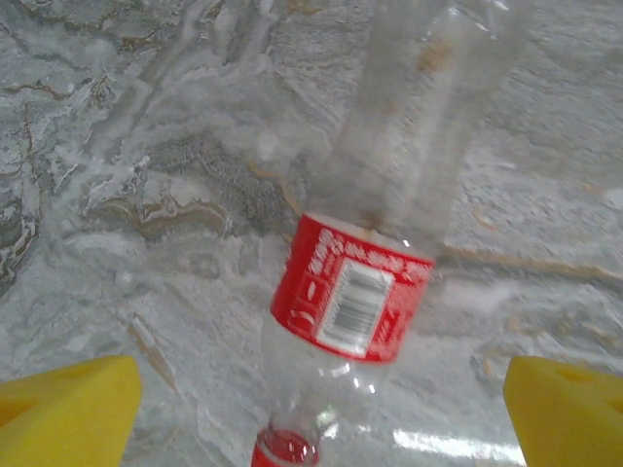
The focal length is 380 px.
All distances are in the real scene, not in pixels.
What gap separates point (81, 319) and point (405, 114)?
224 millimetres

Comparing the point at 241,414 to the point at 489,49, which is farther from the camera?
the point at 241,414

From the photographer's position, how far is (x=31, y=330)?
0.237 m

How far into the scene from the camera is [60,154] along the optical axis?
22.6 cm

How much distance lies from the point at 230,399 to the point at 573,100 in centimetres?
24.0

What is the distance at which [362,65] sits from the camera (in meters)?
0.197

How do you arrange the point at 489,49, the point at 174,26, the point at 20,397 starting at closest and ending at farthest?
the point at 20,397, the point at 489,49, the point at 174,26

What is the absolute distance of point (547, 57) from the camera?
0.603ft

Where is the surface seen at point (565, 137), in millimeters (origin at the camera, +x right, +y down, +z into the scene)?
(122, -47, 185)

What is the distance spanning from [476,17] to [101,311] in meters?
0.263

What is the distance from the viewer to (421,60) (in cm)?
19.2

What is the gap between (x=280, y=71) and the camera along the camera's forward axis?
8.00 inches

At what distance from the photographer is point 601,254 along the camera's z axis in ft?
0.610

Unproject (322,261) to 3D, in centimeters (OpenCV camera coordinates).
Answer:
(0.2, 1.0, 14.7)

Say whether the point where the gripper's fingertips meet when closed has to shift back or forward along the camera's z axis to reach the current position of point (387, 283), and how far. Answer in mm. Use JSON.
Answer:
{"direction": "forward", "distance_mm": 50}

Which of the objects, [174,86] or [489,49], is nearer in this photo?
[489,49]

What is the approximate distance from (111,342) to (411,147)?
208 mm

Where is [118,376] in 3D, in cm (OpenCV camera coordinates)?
(-4.4, 3.2, 8.5)

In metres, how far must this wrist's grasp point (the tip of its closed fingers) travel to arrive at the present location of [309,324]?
0.055

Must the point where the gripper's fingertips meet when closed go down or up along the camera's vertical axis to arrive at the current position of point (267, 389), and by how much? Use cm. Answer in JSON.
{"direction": "down", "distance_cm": 5.3}

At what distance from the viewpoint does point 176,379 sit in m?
0.224

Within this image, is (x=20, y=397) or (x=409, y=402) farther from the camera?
(x=409, y=402)

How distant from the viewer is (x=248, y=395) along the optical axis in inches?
8.59

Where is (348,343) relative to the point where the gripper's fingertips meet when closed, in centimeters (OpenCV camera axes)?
(1.1, 0.7, 5.2)

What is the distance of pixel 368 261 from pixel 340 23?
13.2 centimetres

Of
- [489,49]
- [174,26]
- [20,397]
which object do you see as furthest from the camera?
[174,26]
